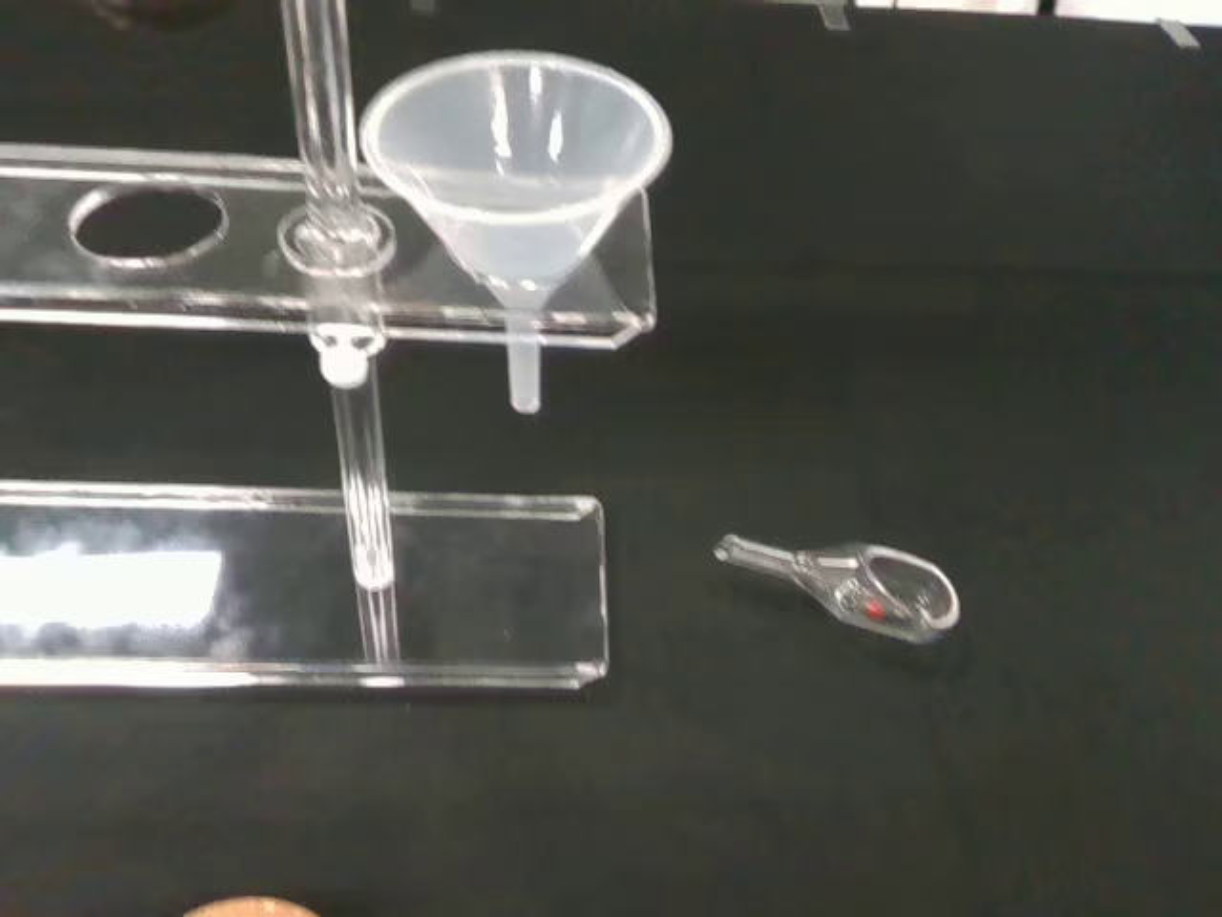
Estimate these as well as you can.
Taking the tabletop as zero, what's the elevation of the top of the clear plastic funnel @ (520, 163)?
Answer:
Approximately 23 cm.
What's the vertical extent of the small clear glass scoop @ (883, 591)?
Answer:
Approximately 2 cm.
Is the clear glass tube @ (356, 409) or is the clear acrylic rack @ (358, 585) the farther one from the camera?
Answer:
The clear acrylic rack.
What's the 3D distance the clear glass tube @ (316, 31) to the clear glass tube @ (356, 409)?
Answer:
Approximately 14 cm.
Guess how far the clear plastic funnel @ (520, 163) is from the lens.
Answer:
Approximately 37 cm.
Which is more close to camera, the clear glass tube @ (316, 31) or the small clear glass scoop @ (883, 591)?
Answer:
The clear glass tube.
